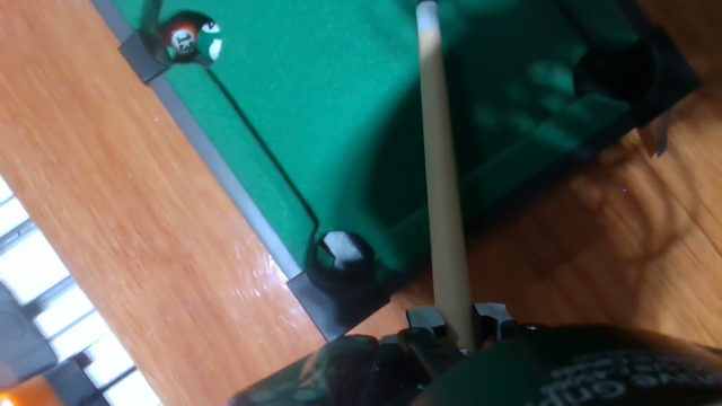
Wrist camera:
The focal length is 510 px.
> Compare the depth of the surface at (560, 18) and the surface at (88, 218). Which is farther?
It would be the surface at (88, 218).
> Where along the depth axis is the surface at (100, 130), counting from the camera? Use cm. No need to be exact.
33 centimetres, roughly.
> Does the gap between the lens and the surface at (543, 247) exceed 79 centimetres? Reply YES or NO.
NO
